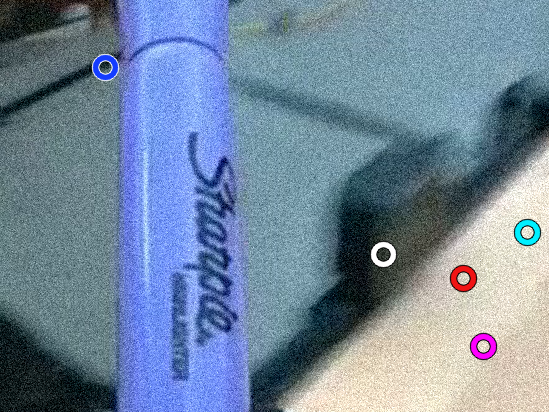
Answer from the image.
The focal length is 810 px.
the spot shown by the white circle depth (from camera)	32 centimetres
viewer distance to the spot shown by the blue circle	247 centimetres
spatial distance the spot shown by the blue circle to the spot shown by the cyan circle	222 centimetres
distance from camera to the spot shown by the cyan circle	39 centimetres
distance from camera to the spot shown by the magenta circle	33 centimetres
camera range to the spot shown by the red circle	36 centimetres
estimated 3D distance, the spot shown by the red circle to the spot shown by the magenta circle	4 centimetres
